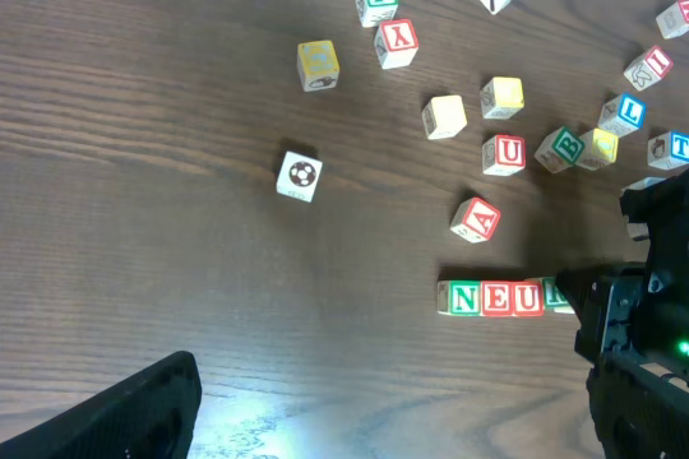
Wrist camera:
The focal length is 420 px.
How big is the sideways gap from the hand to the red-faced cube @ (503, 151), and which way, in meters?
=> right 0.105
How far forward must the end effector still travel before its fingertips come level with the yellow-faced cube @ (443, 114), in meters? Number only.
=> 0.315
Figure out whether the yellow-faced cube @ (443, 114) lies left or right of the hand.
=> right
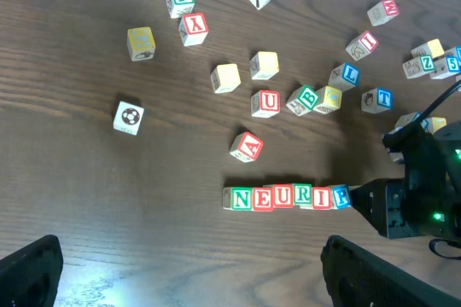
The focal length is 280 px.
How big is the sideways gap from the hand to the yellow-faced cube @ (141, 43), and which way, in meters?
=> left 0.062
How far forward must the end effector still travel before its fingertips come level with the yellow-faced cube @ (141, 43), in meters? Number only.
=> 0.310
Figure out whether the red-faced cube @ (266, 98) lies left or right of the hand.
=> right
